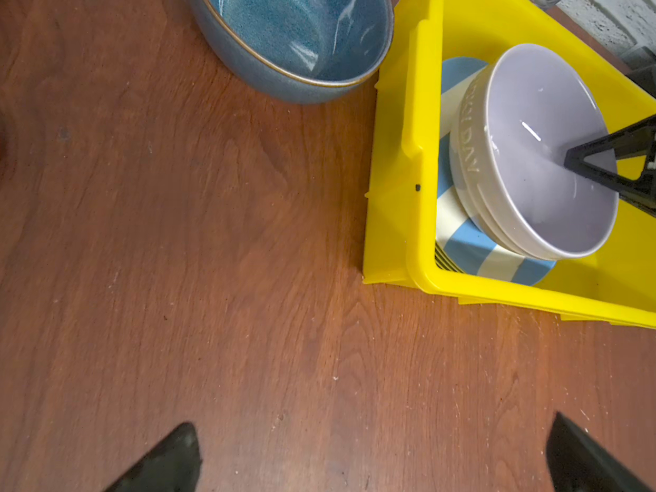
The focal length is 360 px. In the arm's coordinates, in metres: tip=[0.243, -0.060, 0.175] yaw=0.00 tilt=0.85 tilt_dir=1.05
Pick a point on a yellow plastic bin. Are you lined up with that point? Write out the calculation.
Yellow plastic bin: at (459, 11)
Going straight down, the gripper lands at: (247, 372)
Error right in the picture ≈ 0.138 m
Error up in the picture ≈ 0.274 m
Picture right, in the arm's axes = (cos(yaw), sin(yaw)) = (cos(0.00), sin(0.00)) = (1.000, 0.000)
Picture up, in the arm's axes = (-sin(yaw), cos(yaw)) = (0.000, 1.000)
Move = error right · picture right + error up · picture up = 0.138 · (1.000, 0.000) + 0.274 · (0.000, 1.000) = (0.138, 0.274) m
Goal = tip + move = (0.243, -0.060) + (0.138, 0.274) = (0.381, 0.214) m
Length of the move = √(0.138² + 0.274²) = 0.307 m
Lined up (within 0.02 m)? 0.307 ≥ 0.02, so no
